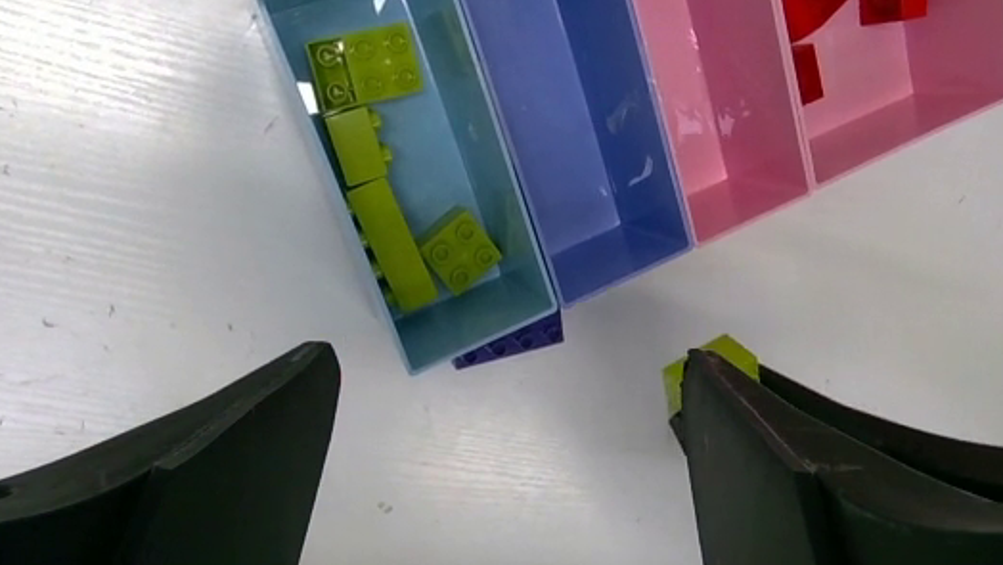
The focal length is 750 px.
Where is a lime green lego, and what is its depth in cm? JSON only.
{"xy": [460, 251], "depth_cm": 37.5}
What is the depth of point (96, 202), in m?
0.332
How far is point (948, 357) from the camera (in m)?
0.557
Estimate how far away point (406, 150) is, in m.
0.373
